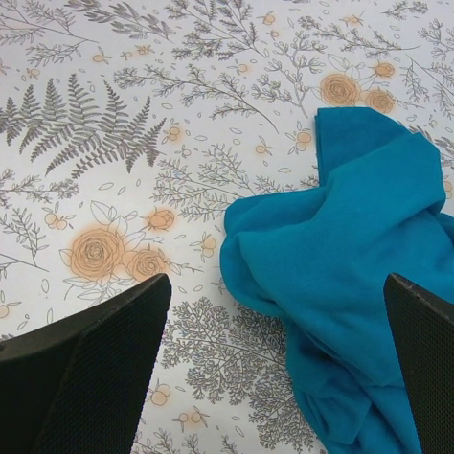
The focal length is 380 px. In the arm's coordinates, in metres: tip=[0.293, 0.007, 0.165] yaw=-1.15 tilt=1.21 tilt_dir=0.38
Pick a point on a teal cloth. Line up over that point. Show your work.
Teal cloth: pixel (308, 256)
Where the gripper would land: (262, 313)
Offset right in the picture ≈ 0.023 m
Offset up in the picture ≈ 0.027 m
Picture right, in the arm's axes = (cos(yaw), sin(yaw)) = (cos(-1.15), sin(-1.15)) = (0.408, -0.913)
Picture up, in the arm's axes = (-sin(yaw), cos(yaw)) = (0.913, 0.408)
Move = offset right * picture right + offset up * picture up = 0.023 * (0.408, -0.913) + 0.027 * (0.913, 0.408) = (0.034, -0.010) m
New position = tip + move = (0.293, 0.007) + (0.034, -0.010) = (0.327, -0.003) m
Distance to move = sqrt(0.034^2 + (-0.010)^2) = 0.035 m
Lined up before moving (within 0.02 m)? 0.035 >= 0.02, so no
